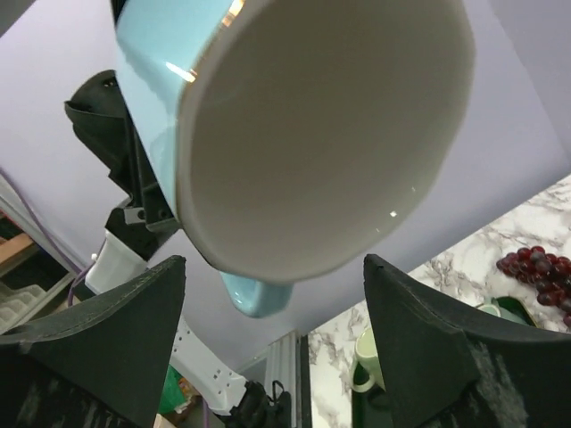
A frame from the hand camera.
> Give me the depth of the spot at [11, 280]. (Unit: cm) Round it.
206 centimetres, roughly.
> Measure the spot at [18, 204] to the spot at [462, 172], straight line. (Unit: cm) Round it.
About 100 centimetres apart.
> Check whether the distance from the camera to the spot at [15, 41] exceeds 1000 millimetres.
No.
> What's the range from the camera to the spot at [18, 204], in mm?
789 millimetres, roughly.
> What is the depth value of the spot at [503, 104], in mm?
Approximately 714 millimetres.
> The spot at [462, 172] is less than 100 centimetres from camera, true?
Yes.
